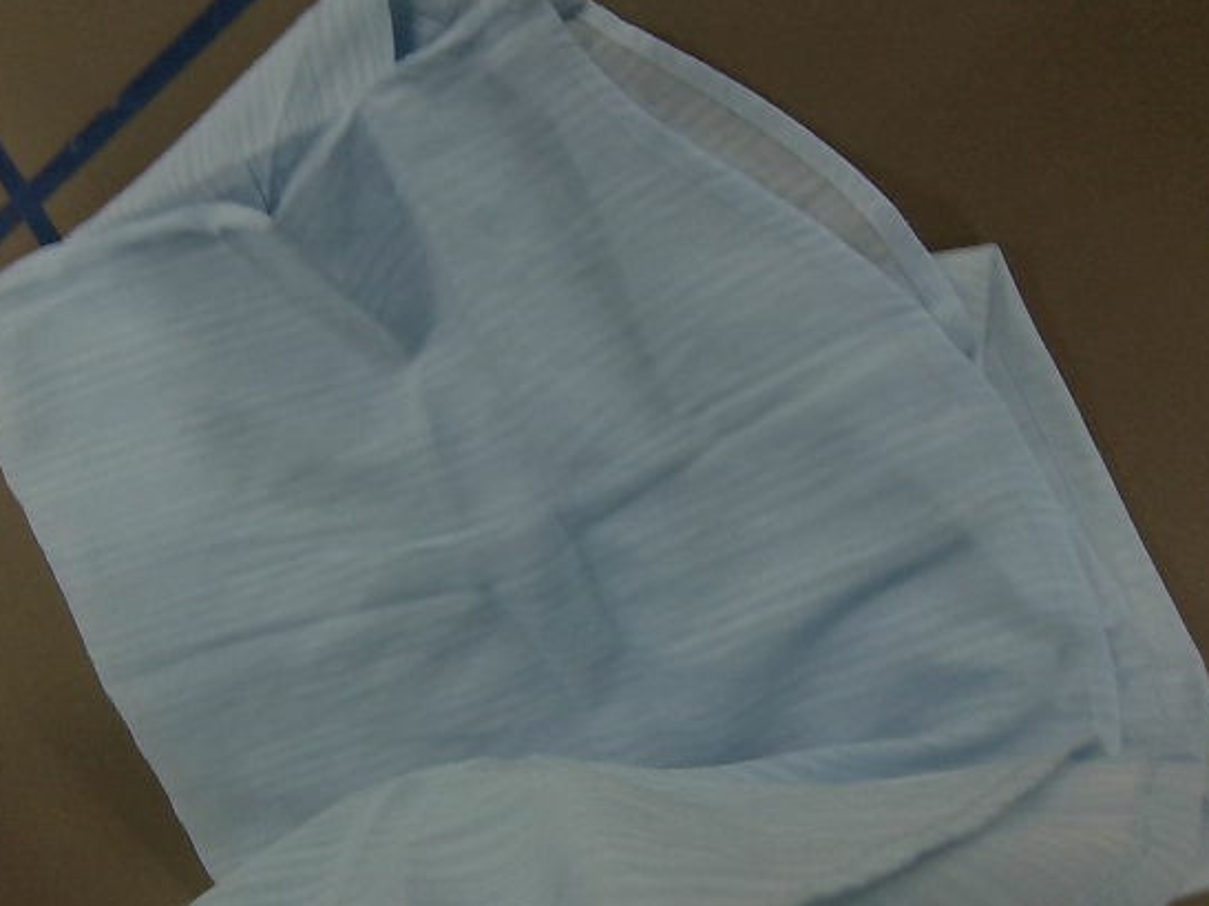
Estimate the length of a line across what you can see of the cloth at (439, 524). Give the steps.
Real size ≈ 37.3 cm
Endpoints: (65, 590), (1075, 414)
Size in pixels = sqrt((1075 - 65)^2 + (590 - 414)^2) = 1025 px
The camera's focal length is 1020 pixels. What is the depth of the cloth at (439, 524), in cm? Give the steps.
Distance from the camera = focal length * real size / size in pixels = 1020 * 37.3 / 1025 = 37.1 cm
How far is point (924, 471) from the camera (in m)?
0.312
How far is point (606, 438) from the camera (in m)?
0.338
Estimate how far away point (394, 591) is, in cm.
36.7
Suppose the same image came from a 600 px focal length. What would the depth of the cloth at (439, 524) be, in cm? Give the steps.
Distance from the camera = focal length * real size / size in pixels = 600 * 37.3 / 1025 = 21.8 cm
